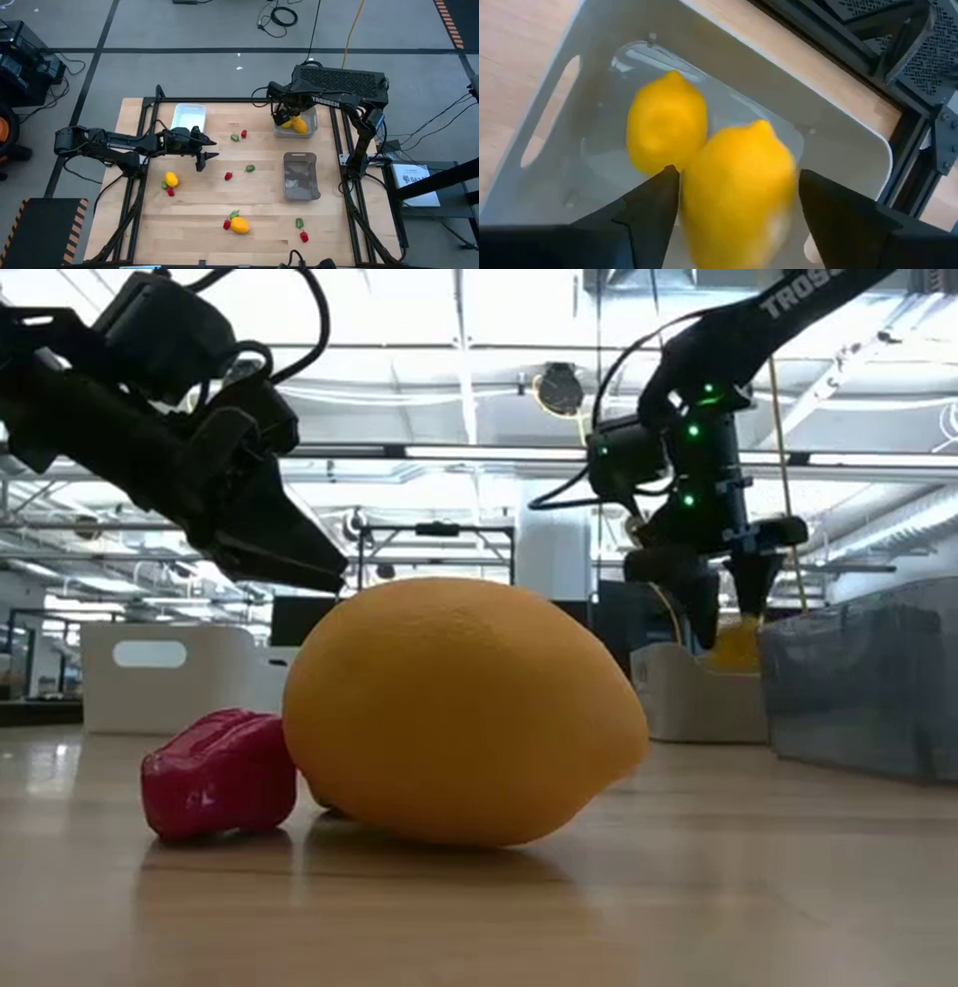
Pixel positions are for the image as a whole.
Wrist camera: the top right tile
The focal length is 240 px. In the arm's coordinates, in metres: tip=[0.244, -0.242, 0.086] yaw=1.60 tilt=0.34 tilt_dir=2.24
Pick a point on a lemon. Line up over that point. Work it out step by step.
Lemon: at (736, 189)
Going straight down, the gripper lands at: (743, 176)
Offset right in the image: about -0.008 m
Offset up in the image: about 0.000 m
Image right, in the arm's axes = (cos(yaw), sin(yaw)) = (cos(1.60), sin(1.60)) = (-0.029, 1.000)
Image up, in the arm's axes = (-sin(yaw), cos(yaw)) = (-1.000, -0.029)
Move = offset right * image right + offset up * image up = -0.008 * (-0.029, 1.000) + 0.000 * (-1.000, -0.029) = (0.000, -0.008) m
New position = tip + move = (0.244, -0.242) + (0.000, -0.008) = (0.244, -0.250) m
Length of the move = sqrt(0.000^2 + (-0.008)^2) = 0.008 m
Lined up to begin with (within 0.02 m)? 0.008 < 0.02, so yes
